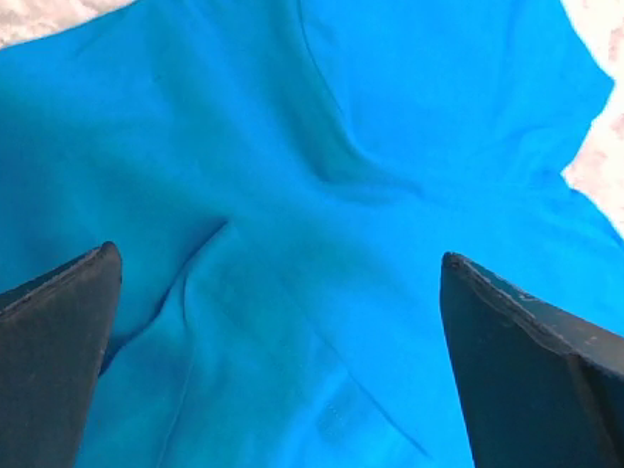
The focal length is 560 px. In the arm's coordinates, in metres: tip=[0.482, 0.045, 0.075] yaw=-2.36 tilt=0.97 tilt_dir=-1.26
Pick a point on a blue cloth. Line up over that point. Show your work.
Blue cloth: at (328, 114)
Where the gripper would land: (195, 238)
Error right in the image ≈ 0.054 m
Error up in the image ≈ 0.047 m
Image right, in the arm's axes = (cos(yaw), sin(yaw)) = (cos(-2.36), sin(-2.36)) = (-0.710, -0.704)
Image up, in the arm's axes = (-sin(yaw), cos(yaw)) = (0.704, -0.710)
Move = error right · image right + error up · image up = 0.054 · (-0.710, -0.704) + 0.047 · (0.704, -0.710) = (-0.005, -0.071) m
Goal = tip + move = (0.482, 0.045) + (-0.005, -0.071) = (0.477, -0.026) m
Length of the move = √((-0.005)² + (-0.071)²) = 0.071 m
Lined up before moving (within 0.02 m)? 0.071 ≥ 0.02, so no
